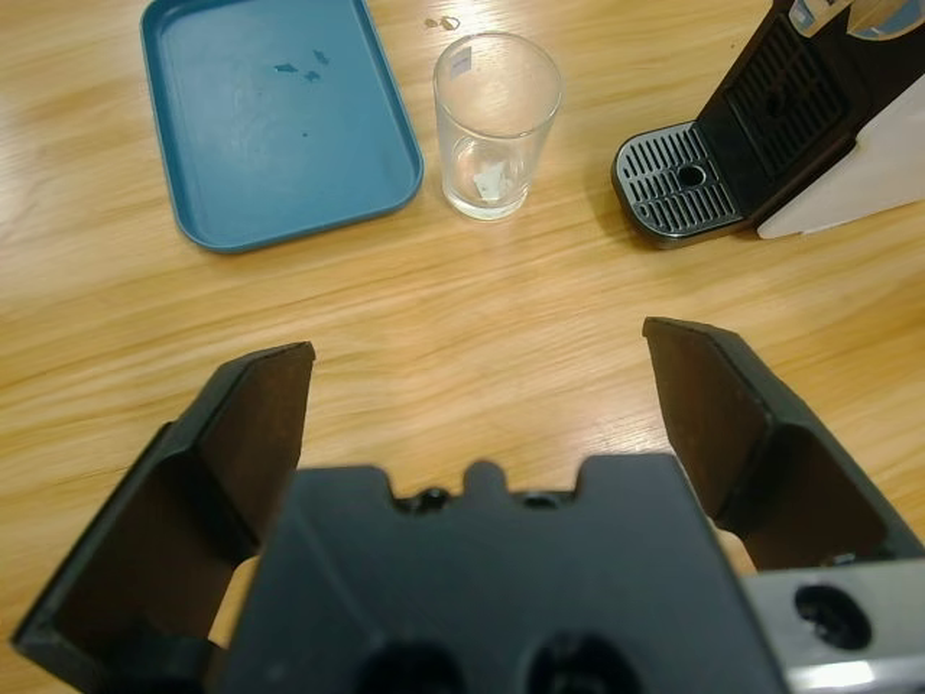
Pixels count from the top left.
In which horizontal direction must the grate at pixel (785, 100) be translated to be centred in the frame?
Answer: left
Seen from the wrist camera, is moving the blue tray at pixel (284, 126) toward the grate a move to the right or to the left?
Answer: right
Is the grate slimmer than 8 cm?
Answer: yep
